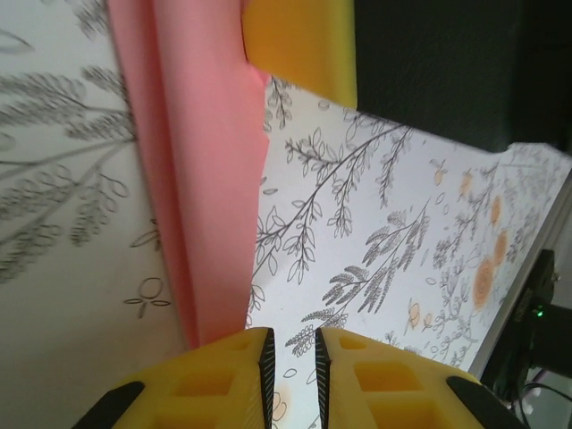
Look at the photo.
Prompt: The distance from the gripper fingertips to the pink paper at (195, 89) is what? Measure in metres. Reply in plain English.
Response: 0.07 metres.

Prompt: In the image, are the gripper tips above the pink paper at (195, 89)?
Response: No.

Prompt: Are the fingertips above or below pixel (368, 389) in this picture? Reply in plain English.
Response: In the picture, the fingertips are above pixel (368, 389).

